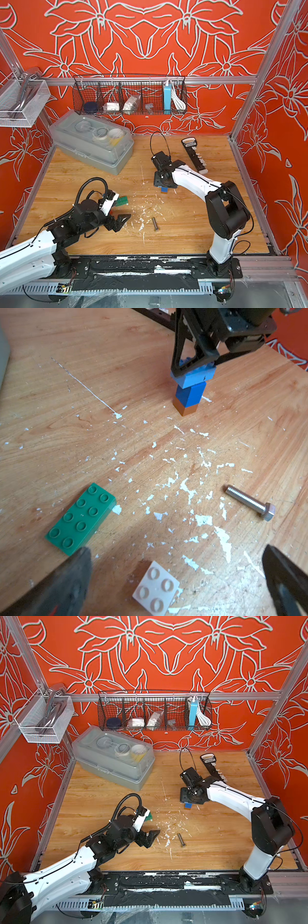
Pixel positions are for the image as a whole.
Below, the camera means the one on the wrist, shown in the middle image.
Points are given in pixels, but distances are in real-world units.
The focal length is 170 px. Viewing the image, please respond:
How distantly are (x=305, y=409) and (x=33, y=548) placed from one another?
536 mm

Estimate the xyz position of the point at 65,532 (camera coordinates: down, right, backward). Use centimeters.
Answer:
(6.4, -8.5, -18.2)

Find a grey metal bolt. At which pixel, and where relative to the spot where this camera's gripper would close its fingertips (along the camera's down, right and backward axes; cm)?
(249, 502), offset (0.4, 11.7, -12.3)

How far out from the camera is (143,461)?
24.9cm

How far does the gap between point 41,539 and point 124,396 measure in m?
0.224

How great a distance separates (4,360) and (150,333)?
0.305 meters

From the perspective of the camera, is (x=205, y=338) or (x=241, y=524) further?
(x=241, y=524)

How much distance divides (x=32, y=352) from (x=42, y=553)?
329 millimetres

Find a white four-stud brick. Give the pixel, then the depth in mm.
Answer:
[156,587], 162 mm

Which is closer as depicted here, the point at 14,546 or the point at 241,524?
the point at 14,546

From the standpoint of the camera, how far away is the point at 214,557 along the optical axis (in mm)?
196

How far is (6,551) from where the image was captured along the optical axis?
187mm

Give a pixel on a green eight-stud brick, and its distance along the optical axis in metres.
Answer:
(81, 518), 0.190 metres

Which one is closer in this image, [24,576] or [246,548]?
[24,576]

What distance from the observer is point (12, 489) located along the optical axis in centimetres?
21.6

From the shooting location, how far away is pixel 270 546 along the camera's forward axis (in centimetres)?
8.6

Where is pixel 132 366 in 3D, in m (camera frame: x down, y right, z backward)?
(-0.183, -0.040, -0.355)

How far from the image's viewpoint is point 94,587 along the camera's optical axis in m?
0.178

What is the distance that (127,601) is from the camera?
0.174 meters

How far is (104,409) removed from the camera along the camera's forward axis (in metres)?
0.289

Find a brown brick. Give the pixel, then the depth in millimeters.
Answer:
[186, 411], 296 millimeters
